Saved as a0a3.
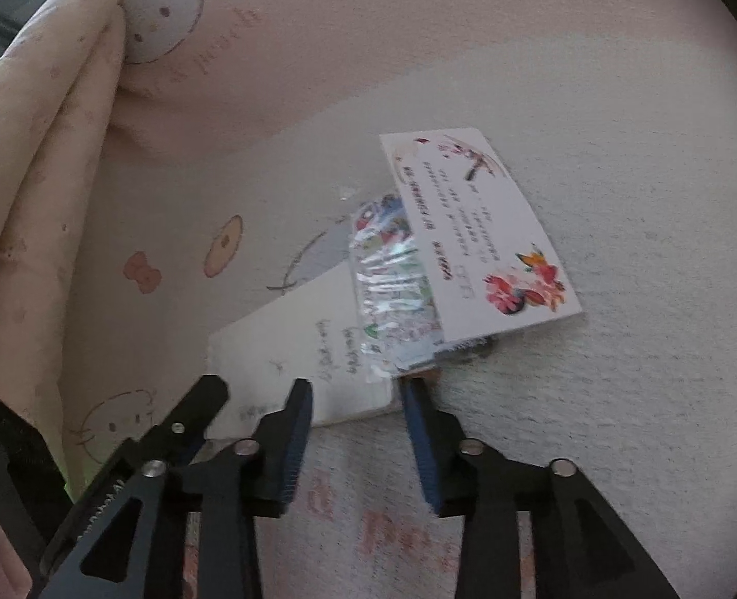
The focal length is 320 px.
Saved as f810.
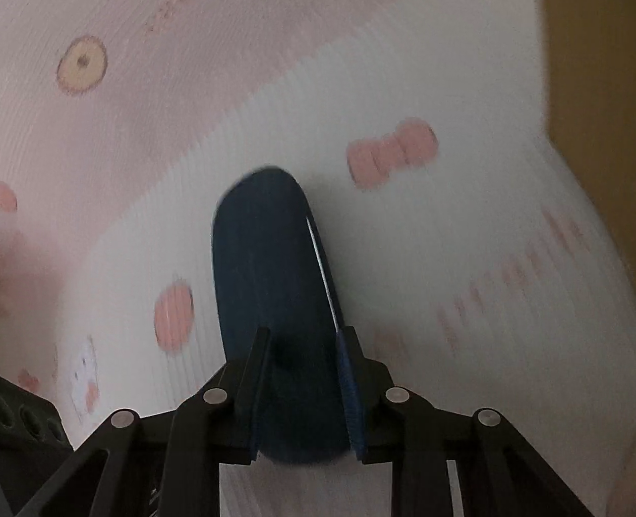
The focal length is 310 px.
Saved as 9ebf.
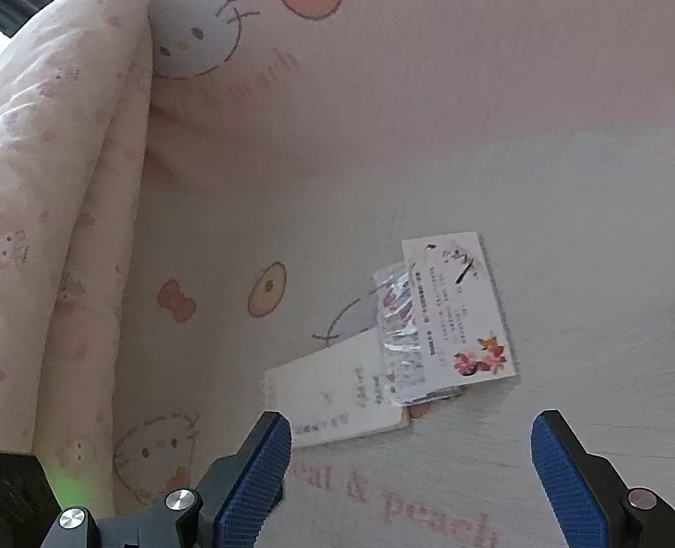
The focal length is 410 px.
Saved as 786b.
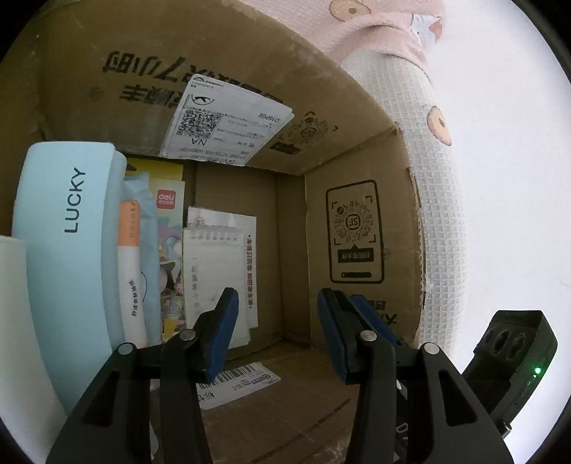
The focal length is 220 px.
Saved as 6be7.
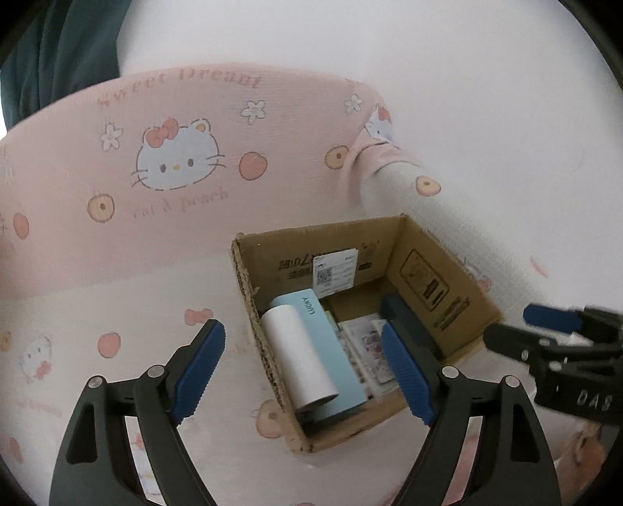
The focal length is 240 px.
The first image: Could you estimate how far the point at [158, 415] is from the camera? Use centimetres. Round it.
20 cm.
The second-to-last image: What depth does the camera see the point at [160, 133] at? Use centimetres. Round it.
13 cm.
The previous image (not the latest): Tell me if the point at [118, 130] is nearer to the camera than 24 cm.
Yep.
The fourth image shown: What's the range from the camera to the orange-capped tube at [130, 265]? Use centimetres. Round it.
9 cm.
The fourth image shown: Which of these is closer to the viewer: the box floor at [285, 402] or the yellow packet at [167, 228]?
The box floor.
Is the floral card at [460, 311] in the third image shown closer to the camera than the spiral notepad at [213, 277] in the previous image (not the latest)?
Nope.
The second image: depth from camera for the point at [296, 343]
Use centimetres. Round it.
12 cm.
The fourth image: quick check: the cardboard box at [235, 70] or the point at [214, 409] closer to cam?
The cardboard box at [235, 70].
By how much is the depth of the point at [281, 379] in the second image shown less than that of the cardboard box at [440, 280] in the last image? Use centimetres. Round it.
21 cm.
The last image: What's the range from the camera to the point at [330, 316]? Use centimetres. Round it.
41 cm.
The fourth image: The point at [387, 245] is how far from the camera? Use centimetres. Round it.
18 cm.
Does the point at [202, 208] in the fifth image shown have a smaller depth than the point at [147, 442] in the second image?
Nope.
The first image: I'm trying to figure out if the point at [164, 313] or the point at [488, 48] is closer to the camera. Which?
The point at [488, 48].
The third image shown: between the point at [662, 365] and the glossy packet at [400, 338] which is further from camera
The glossy packet at [400, 338].
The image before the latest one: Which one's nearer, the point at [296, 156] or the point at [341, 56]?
The point at [296, 156].
